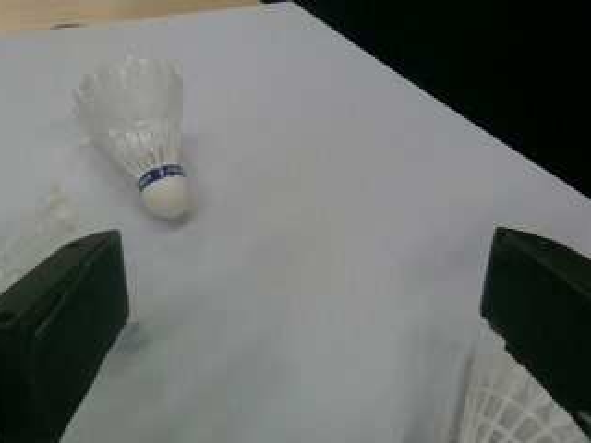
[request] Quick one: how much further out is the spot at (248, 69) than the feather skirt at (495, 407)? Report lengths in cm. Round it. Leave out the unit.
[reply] 15
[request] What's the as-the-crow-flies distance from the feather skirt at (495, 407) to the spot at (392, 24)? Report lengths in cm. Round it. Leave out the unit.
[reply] 51
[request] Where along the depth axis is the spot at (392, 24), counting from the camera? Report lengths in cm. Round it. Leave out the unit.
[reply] 56
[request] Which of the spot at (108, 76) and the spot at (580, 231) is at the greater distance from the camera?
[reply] spot at (580, 231)
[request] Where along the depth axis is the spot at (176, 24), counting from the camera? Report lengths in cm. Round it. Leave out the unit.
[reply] 36
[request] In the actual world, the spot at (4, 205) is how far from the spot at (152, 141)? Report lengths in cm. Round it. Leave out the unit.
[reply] 8
